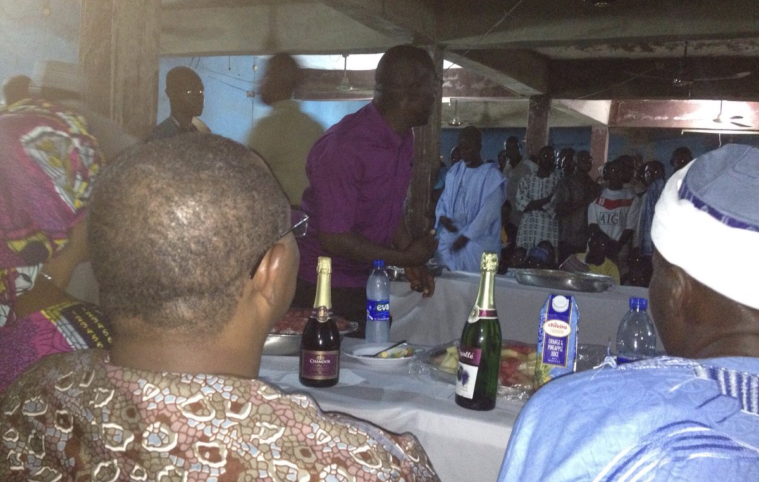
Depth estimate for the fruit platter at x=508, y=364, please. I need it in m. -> approximately 2.246 meters
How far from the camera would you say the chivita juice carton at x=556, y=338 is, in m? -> approximately 2.138 meters
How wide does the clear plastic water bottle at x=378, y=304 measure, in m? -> approximately 0.059 meters
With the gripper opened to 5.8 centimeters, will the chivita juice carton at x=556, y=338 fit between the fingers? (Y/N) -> N
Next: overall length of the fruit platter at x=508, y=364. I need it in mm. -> approximately 420 millimeters
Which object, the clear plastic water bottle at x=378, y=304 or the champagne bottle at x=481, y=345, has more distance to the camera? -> the clear plastic water bottle
